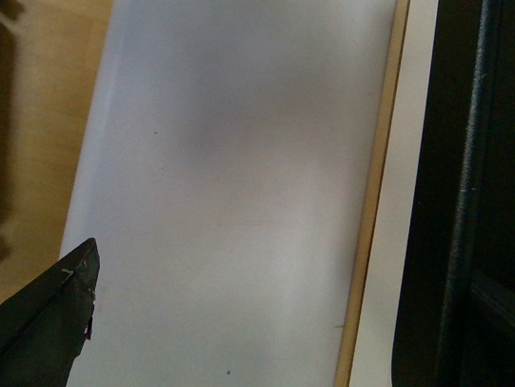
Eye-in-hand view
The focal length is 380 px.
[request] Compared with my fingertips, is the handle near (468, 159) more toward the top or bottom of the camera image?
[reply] top
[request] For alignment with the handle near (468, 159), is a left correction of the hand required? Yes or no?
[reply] no
